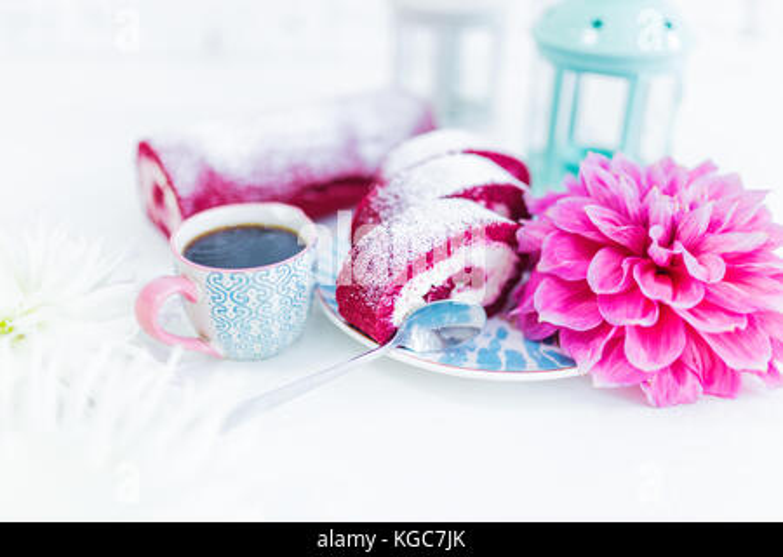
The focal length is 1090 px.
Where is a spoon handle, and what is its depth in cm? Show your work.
Location: (300, 387)
Opposite edges: (225, 423), (394, 343)
Size in the image = sqrt((394 - 225)^2 + (423 - 343)^2) = 187 px
True size: about 8.3 cm
Depth = focal length * true size / size in the image = 1090 * 8.3 / 187 = 48.4 cm
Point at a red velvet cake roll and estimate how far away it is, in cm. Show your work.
Location: (277, 157)
Opposite edges: (141, 188), (430, 122)
Size in the image = sqrt((430 - 141)^2 + (188 - 122)^2) = 296 px
True size: about 17.6 cm
Depth = focal length * true size / size in the image = 1090 * 17.6 / 296 = 64.8 cm
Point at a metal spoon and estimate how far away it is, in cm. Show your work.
Location: (409, 335)
Opposite edges: (225, 425), (482, 310)
Size in the image = sqrt((482 - 225)^2 + (425 - 310)^2) = 282 px
True size: about 13.7 cm
Depth = focal length * true size / size in the image = 1090 * 13.7 / 282 = 53.0 cm
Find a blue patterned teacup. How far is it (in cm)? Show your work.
Location: (237, 293)
Opposite edges: (147, 331), (314, 251)
Size in the image = sqrt((314 - 147)^2 + (331 - 251)^2) = 185 px
True size: about 8.8 cm
Depth = focal length * true size / size in the image = 1090 * 8.8 / 185 = 51.8 cm
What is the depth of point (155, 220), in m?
0.653
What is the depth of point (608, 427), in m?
0.504
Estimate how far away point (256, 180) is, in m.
0.638
